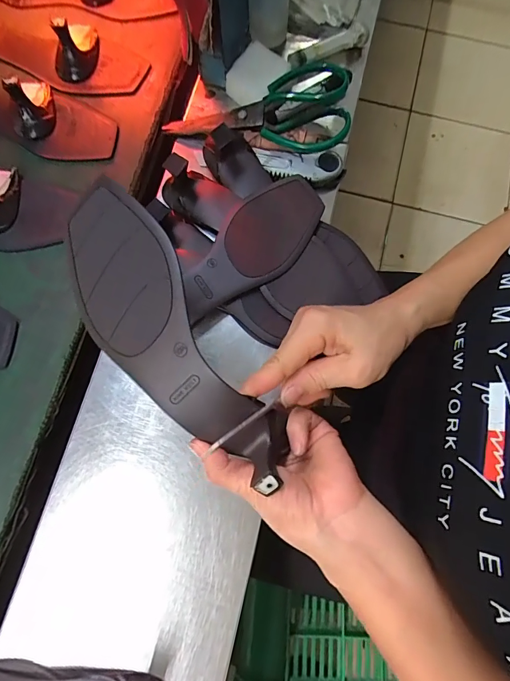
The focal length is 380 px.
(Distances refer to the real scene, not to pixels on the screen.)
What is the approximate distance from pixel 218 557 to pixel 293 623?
0.294 m

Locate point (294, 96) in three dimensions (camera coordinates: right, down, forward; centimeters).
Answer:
(4.5, -27.5, 41.6)

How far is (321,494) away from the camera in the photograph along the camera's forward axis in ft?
0.846

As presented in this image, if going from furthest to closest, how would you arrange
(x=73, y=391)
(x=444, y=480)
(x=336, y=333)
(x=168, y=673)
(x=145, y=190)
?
1. (x=145, y=190)
2. (x=73, y=391)
3. (x=168, y=673)
4. (x=336, y=333)
5. (x=444, y=480)

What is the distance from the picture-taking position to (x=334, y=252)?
1.315 ft

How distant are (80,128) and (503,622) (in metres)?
0.592

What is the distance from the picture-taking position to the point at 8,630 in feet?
1.160

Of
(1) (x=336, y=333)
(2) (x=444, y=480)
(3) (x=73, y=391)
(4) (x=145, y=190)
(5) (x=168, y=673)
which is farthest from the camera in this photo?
(4) (x=145, y=190)

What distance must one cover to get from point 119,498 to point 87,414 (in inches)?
3.39

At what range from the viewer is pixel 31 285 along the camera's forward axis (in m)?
0.428

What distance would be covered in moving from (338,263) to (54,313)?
0.310 metres

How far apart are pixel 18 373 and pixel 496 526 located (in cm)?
43.6

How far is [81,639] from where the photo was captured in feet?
1.160

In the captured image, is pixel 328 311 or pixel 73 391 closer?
pixel 328 311

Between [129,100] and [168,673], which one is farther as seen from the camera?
[129,100]

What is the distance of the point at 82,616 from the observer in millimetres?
359

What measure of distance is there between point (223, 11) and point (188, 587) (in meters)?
0.635

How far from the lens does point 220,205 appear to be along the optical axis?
41.5 cm

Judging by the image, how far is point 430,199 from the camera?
5.092ft

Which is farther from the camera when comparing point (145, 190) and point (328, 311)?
point (145, 190)

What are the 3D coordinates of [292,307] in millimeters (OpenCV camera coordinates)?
(39, -34, 389)

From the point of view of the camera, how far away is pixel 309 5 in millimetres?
472

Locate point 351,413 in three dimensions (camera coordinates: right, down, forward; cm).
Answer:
(9.5, 7.0, 37.4)
